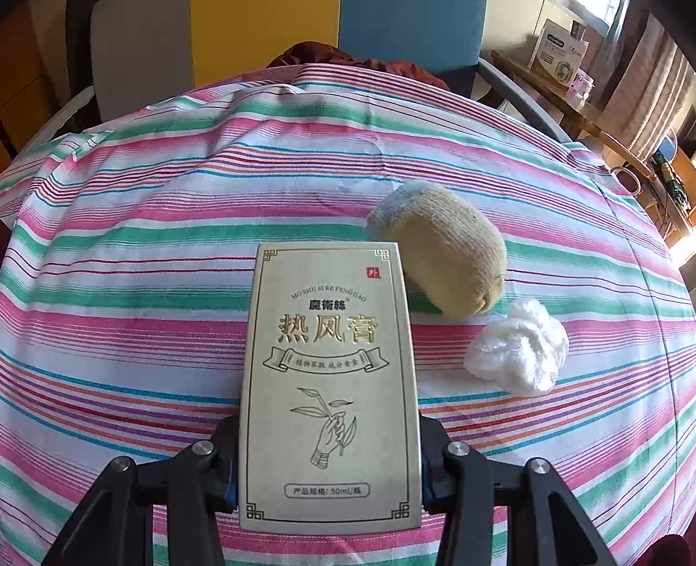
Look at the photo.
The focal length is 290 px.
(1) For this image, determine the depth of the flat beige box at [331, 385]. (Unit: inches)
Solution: 3.1 in
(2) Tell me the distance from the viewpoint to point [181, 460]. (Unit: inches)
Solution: 2.4 in
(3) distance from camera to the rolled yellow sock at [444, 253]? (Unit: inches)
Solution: 5.2 in
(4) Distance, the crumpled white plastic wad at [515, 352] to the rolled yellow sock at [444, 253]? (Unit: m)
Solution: 0.056 m
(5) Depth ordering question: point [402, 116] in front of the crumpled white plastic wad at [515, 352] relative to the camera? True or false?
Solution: False
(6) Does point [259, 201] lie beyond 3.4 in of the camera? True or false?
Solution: True
